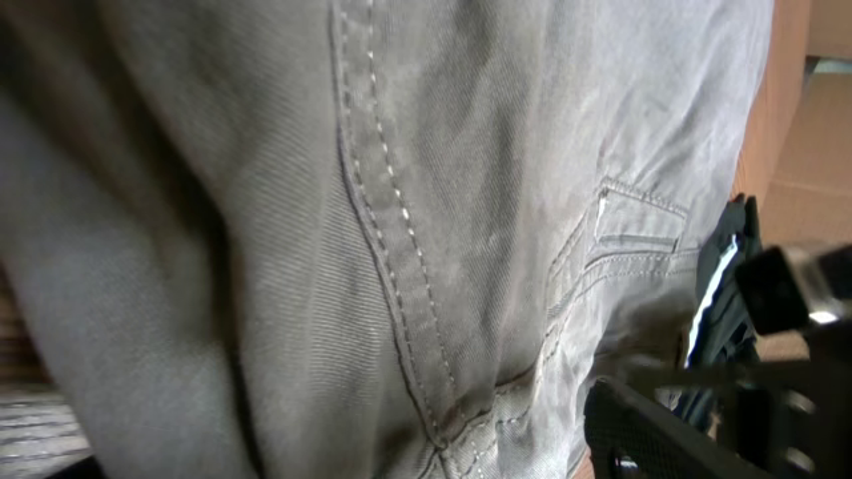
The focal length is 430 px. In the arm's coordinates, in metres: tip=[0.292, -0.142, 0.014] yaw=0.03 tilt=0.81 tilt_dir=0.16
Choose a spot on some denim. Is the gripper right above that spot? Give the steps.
Denim: pixel (362, 204)
Where the gripper would land: (354, 347)
Error right in the image: about 0.005 m
Error up in the image: about 0.037 m
Image right, in the arm's axes = (cos(yaw), sin(yaw)) = (cos(0.03), sin(0.03)) = (1.000, 0.030)
Image up, in the arm's axes = (-sin(yaw), cos(yaw)) = (-0.030, 1.000)
Move = error right * image right + error up * image up = 0.005 * (1.000, 0.030) + 0.037 * (-0.030, 1.000) = (0.004, 0.037) m
Goal = tip + move = (0.292, -0.142) + (0.004, 0.037) = (0.296, -0.105) m
Length of the move = sqrt(0.004^2 + 0.037^2) = 0.037 m
Lined up (within 0.02 m)? 0.037 >= 0.02, so no
